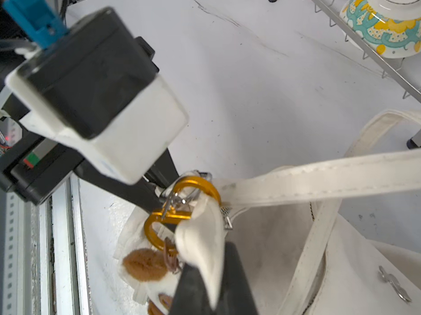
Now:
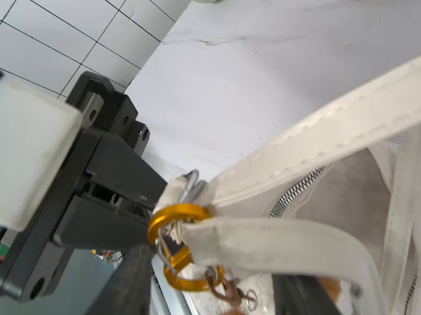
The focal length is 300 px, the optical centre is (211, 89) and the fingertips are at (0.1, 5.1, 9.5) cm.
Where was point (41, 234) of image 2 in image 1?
[68, 161]
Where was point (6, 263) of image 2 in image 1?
[35, 172]
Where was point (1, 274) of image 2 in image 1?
[28, 179]
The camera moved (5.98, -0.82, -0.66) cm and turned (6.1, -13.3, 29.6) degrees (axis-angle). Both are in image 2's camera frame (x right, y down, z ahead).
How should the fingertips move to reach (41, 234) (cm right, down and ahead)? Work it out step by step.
Same point in image 1: (68, 161)
Lens distortion: small
Without the rotation = (68, 161) rotated by (-6.1, 13.3, -29.6) degrees = (199, 232)
Parallax in x = 199 - 41 = 158 px
Pixels from centre = 199 - 211 = -12 px
Depth = (focal length * move right - pixels from centre * move ahead) / parallax = (300 * 5.98 - (-12) * (-0.66)) / 158 = (1794 - 7.92) / 158 = 1786.08 / 158 = 11.3 cm
Right of the camera ~ -6.4 cm
Down from the camera ~ 5.1 cm
Offset = (right, down, depth) - fingertips = (-6.4, 5.1, 11.3) - (0.1, 5.1, 9.5) = (-6.5, 0.0, 1.8) cm
Is that point where the fingertips would close? no
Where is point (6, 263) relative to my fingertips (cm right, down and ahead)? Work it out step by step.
Same point in image 1: (35, 172)
Lens distortion: small
Without the rotation = (35, 172) rotated by (-6.1, 13.3, -29.6) degrees = (177, 255)
Parallax in x = 177 - 6 = 171 px
Pixels from centre = 177 - 211 = -34 px
Depth = (focal length * move right - pixels from centre * move ahead) / parallax = (300 * 5.98 - (-34) * (-0.66)) / 171 = (1794 - 22.44) / 171 = 1771.56 / 171 = 10.4 cm
Right of the camera ~ -7.1 cm
Down from the camera ~ 5.7 cm
Offset = (right, down, depth) - fingertips = (-7.1, 5.7, 10.4) - (0.1, 5.1, 9.5) = (-7.2, 0.6, 0.9) cm
Is that point where the fingertips would close? no
